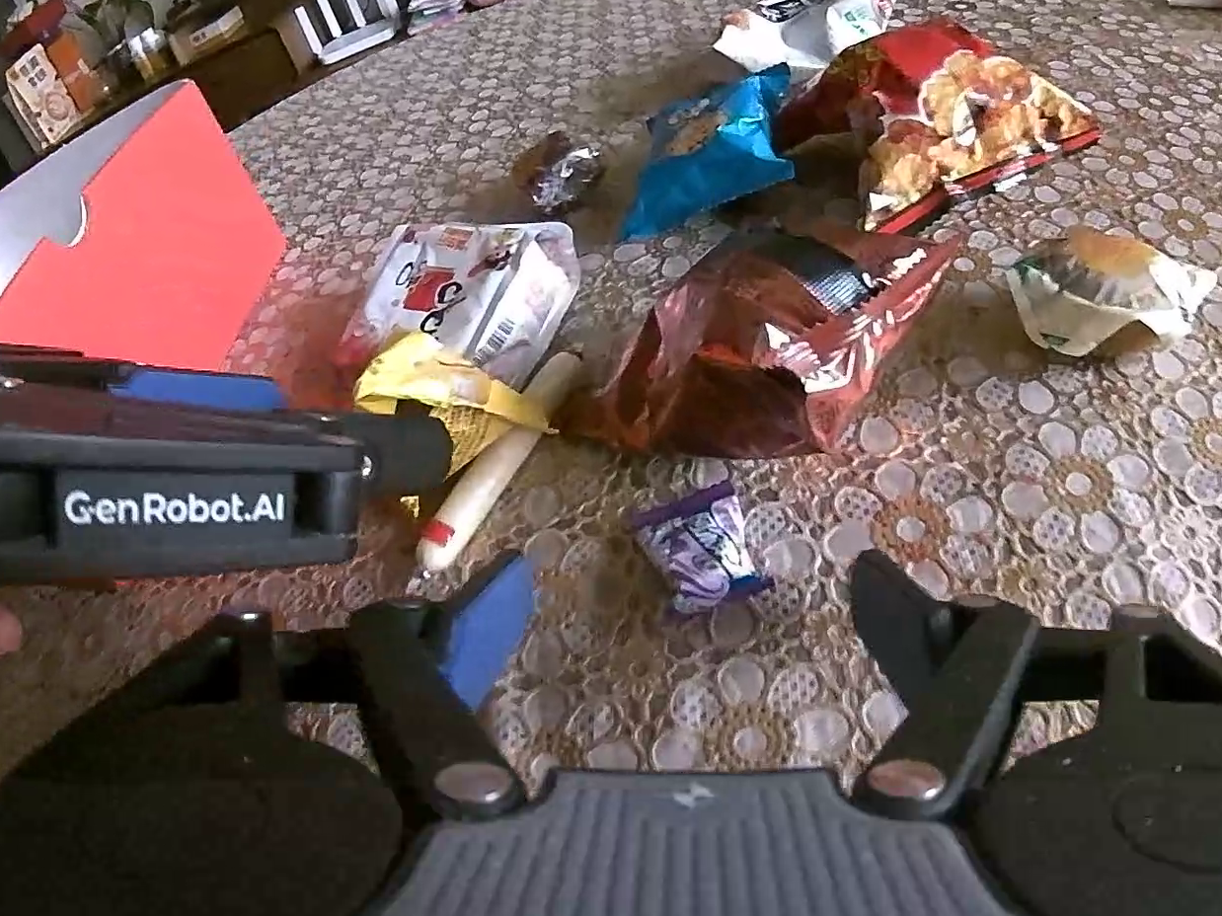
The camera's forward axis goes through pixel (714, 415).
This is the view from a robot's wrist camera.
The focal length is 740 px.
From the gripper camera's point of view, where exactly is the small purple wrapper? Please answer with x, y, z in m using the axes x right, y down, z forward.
(0.003, 0.037, 0.178)
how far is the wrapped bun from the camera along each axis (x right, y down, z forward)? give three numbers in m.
(0.112, -0.024, 0.176)
